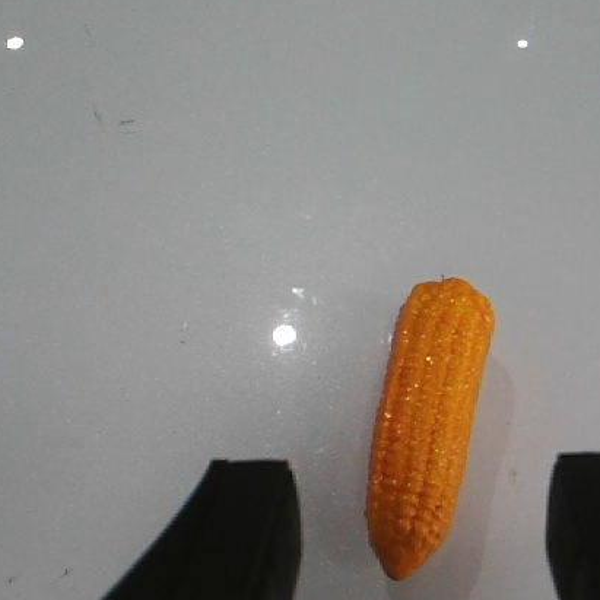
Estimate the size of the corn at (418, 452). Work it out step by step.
Actual size: about 13.5 cm
Edges: (393, 578), (454, 279)
Apparent size = sqrt((454 - 393)^2 + (578 - 279)^2) = 305 px
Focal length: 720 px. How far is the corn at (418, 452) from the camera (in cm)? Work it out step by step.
Depth = focal length * actual size / apparent size = 720 * 13.5 / 305 = 31.9 cm
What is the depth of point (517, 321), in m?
0.37
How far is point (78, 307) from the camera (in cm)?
38.6
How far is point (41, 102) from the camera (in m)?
0.48
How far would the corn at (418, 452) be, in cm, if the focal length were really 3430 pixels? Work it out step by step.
Depth = focal length * actual size / apparent size = 3430 * 13.5 / 305 = 151.8 cm
